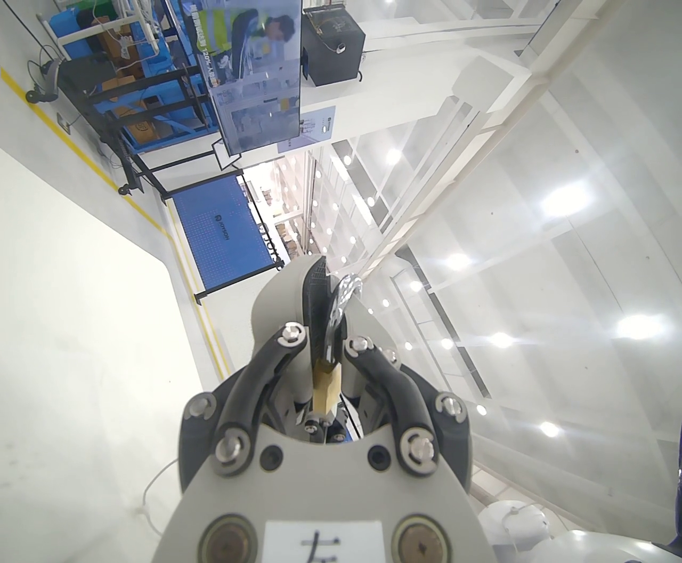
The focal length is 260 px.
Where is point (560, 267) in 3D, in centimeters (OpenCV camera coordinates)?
(384.5, -23.5, 407.8)

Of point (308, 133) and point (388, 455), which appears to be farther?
point (308, 133)

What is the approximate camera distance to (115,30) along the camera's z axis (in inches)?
76.02

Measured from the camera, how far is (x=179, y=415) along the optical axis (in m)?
0.48

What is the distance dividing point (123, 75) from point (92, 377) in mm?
3094

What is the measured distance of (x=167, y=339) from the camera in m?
0.55

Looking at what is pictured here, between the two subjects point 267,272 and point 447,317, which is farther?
point 447,317

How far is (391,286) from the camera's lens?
678.5 centimetres

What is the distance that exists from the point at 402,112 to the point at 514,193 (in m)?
2.47

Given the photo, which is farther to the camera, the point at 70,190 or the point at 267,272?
the point at 267,272

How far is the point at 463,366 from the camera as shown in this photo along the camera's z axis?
19.071ft

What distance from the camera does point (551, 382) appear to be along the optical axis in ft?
14.78

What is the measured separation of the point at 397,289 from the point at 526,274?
2870 mm

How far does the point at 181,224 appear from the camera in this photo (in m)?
3.26

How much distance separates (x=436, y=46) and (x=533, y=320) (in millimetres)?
4734

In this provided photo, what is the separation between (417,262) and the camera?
610.7 cm

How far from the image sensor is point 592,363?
13.069 ft

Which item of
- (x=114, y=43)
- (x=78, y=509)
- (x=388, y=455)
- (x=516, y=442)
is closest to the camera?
(x=388, y=455)

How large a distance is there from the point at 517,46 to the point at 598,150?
6.699 ft

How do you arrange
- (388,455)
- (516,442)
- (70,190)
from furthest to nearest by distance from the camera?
(516,442), (70,190), (388,455)

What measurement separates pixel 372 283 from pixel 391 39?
5.31 metres

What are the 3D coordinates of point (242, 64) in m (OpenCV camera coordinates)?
(-0.671, -1.638, 1.839)

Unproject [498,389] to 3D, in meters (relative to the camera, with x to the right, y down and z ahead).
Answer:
(3.626, 2.352, 5.359)
